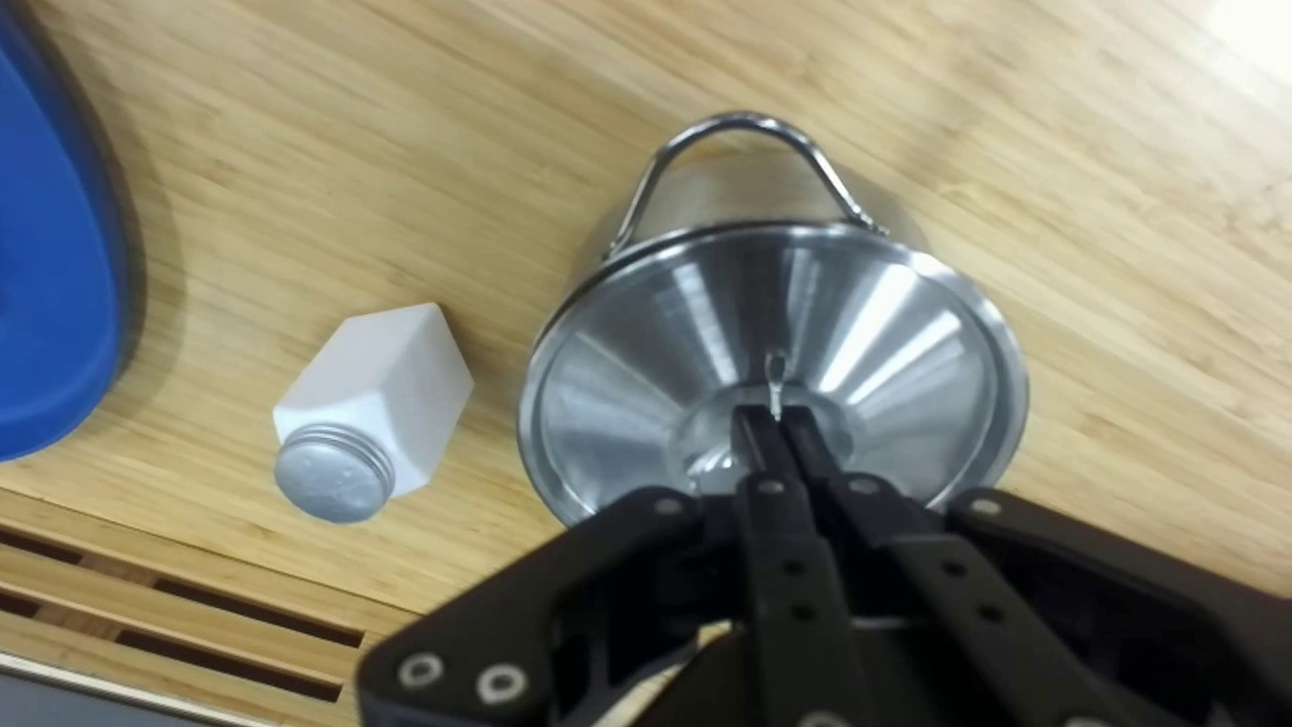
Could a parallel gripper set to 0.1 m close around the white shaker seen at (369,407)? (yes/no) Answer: Yes.
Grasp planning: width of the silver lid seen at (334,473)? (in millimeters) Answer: 30 mm.
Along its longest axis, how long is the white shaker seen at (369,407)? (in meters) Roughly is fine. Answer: 0.07 m.
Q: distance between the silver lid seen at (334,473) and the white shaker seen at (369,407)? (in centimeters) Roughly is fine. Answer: 2 cm.
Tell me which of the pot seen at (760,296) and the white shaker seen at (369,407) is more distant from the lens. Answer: The white shaker.
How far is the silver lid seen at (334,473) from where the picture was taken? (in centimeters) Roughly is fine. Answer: 20 cm.
